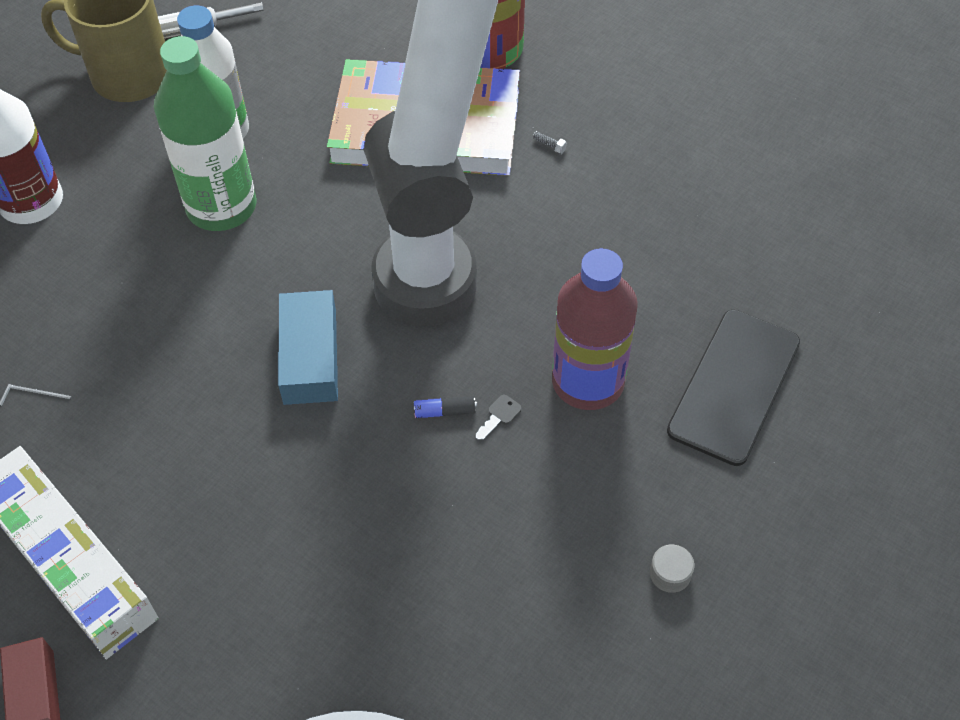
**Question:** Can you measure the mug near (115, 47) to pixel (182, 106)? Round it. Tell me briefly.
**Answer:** 20 cm or so.

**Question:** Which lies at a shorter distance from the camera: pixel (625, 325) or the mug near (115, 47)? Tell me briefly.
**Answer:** pixel (625, 325)

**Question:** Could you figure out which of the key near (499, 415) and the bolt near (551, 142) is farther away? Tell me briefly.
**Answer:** It's the bolt.

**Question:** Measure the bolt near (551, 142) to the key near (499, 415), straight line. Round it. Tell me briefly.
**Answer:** Looks like 30 cm.

